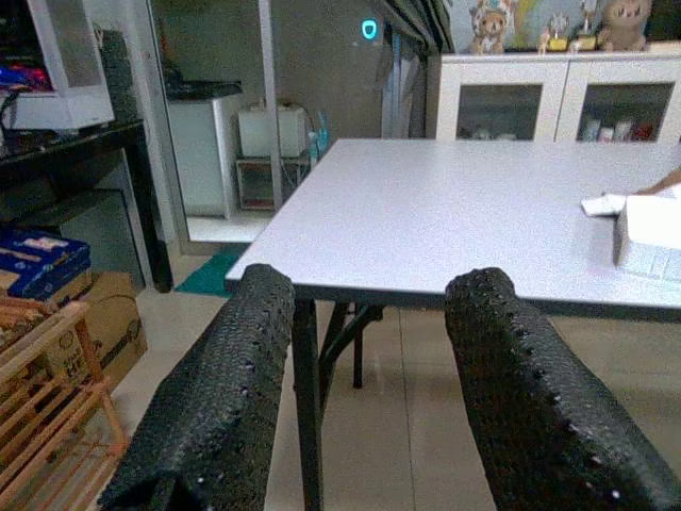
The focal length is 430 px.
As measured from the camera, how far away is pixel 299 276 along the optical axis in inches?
16.58

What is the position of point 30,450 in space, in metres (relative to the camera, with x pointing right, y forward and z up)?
(-0.537, 0.754, -0.348)

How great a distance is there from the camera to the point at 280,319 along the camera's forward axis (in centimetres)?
8.8

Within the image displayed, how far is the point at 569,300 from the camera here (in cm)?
36.9

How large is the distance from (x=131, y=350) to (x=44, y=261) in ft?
1.329

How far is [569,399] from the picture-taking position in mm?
61

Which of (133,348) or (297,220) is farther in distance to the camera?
(133,348)

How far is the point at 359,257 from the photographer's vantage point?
0.458 m

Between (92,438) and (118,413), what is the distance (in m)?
0.100

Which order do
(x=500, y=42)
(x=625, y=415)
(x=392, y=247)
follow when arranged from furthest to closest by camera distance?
(x=500, y=42), (x=392, y=247), (x=625, y=415)

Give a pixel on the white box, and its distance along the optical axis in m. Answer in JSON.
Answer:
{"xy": [650, 241], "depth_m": 0.396}

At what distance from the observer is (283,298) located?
9.5cm

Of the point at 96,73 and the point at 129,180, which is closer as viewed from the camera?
the point at 96,73

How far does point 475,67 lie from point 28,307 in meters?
1.223

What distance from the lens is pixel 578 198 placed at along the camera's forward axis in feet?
1.957

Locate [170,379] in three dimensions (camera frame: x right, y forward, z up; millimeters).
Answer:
(-25, 65, -19)

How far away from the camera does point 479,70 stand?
122.1cm

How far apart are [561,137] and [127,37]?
1543 millimetres
